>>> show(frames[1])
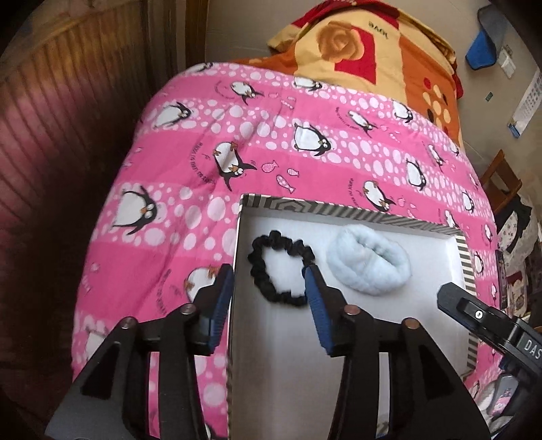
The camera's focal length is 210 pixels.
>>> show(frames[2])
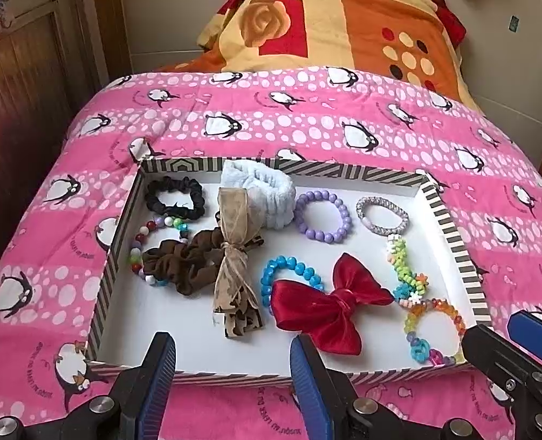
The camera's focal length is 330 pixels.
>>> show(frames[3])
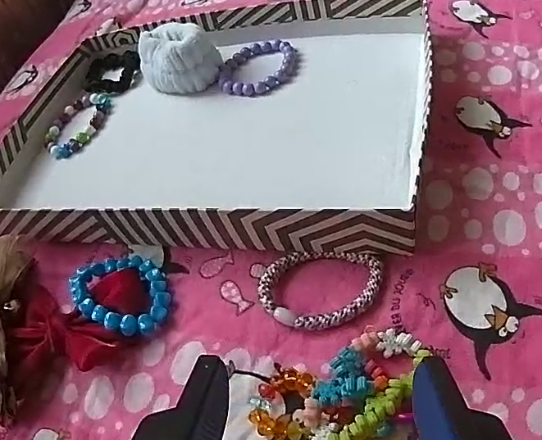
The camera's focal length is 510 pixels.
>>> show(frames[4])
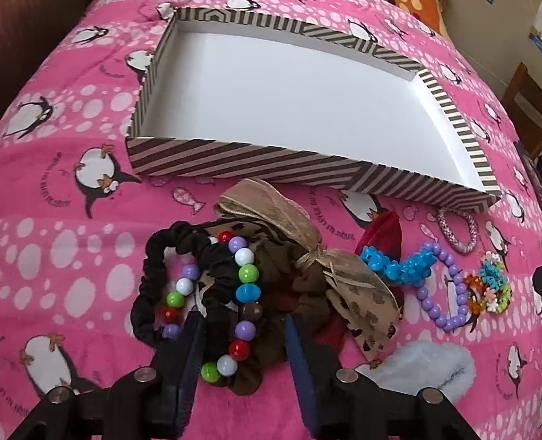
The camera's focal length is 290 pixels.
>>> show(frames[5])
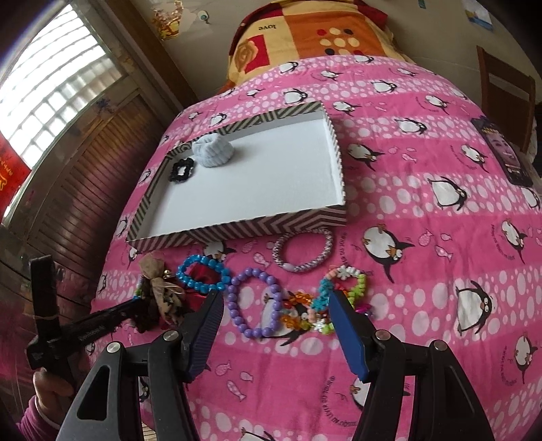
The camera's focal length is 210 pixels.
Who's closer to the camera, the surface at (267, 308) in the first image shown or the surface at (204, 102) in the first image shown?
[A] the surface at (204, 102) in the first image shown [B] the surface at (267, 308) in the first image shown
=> B
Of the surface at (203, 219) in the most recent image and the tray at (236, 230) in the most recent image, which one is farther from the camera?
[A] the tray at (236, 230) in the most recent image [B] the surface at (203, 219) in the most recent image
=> B
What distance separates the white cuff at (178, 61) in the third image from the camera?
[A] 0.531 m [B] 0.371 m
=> B
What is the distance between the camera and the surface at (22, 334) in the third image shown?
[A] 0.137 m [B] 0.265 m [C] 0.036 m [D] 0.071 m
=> B
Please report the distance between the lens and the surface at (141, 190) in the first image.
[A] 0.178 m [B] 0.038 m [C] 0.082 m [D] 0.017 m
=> A
